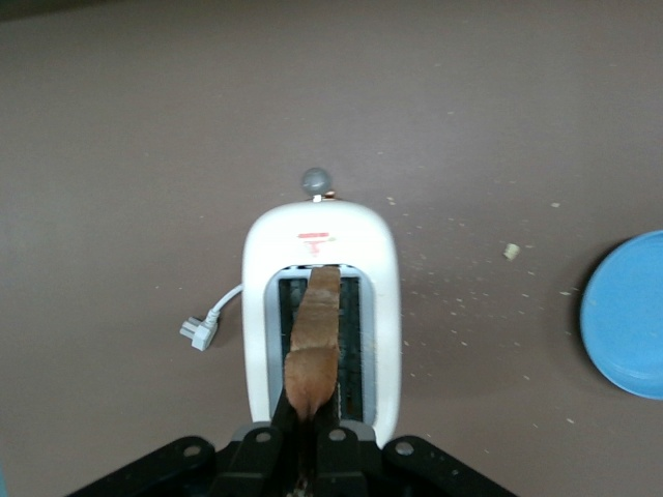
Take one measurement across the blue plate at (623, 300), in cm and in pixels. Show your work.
Real size ≈ 16.8 cm
Opposite edges: (622, 244), (622, 387)
Size in the image = 387 - 244 = 143 px
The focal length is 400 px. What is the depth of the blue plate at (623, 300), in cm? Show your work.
Distance = focal length × real size / size in the image = 400 × 16.8 / 143 = 47.0 cm
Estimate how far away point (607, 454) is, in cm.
49.2
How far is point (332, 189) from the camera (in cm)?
47.1
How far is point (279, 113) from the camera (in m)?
0.466
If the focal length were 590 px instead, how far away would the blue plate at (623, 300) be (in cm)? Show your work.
Distance = focal length × real size / size in the image = 590 × 16.8 / 143 = 69.3 cm
